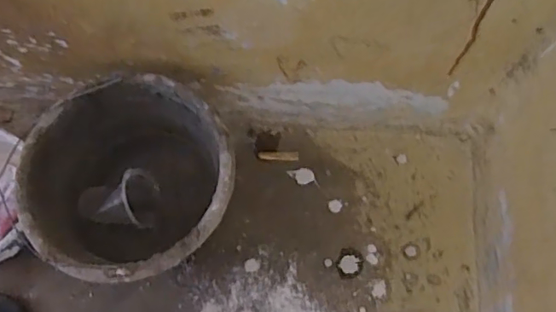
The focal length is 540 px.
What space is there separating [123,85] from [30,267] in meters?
0.307

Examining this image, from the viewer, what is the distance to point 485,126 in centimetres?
76.2

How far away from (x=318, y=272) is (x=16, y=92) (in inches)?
20.68

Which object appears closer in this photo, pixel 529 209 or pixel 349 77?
pixel 529 209

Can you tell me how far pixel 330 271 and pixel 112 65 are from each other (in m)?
0.406

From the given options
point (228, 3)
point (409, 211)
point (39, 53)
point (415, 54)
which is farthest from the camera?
point (409, 211)

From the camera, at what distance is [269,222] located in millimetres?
778

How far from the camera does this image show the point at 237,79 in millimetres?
714

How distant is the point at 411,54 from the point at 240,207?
33.0 centimetres

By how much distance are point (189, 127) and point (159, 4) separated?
7.19 inches

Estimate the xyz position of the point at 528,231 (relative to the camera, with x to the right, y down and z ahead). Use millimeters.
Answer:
(281, 85, 601)

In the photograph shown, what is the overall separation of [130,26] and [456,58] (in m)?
0.380

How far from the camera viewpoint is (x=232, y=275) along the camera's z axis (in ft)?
2.429

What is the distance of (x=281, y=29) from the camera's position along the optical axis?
592 millimetres

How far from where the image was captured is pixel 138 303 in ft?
2.415

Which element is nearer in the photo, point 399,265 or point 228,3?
point 228,3

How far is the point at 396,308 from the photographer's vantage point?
0.723 metres

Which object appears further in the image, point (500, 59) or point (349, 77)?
point (349, 77)

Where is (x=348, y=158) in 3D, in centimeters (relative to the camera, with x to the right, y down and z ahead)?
(10.6, 0.3, 81.1)

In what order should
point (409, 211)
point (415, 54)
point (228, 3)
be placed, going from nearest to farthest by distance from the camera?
point (228, 3)
point (415, 54)
point (409, 211)

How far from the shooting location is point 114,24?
0.615m

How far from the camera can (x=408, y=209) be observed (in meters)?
0.772

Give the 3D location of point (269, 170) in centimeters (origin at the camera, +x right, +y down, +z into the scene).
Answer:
(-1.2, 2.2, 79.8)
